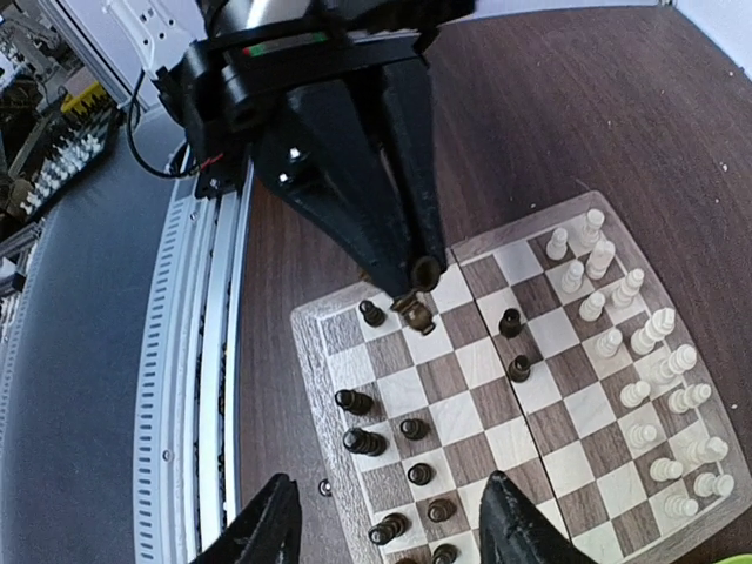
Prompt: Horizontal alignment with the board @ <549, 429> requires moving which way, left or right? Answer in a sentence.
Response: The board @ <549, 429> is positioned to the gripper's right.

Prompt: Estimate how far the dark pawn @ <354, 402> sits to the left or right of the gripper tips. Round it. Answer in a sentence.
Response: With respect to the gripper tips, the lateral displacement of the dark pawn @ <354, 402> is 2 cm left.

Prompt: Along the approach direction, how far is the board @ <549, 429> past the fingertips? Round it. Answer in a sentence.
Response: The remaining forward travel before the fingers are even with the board @ <549, 429> is 11 cm.

Prompt: How far to go forward till I'm level with the dark pawn @ <354, 402>? Round it. Answer in a sentence.
Response: The fingertips would come level with the dark pawn @ <354, 402> after a forward move of 13 cm.

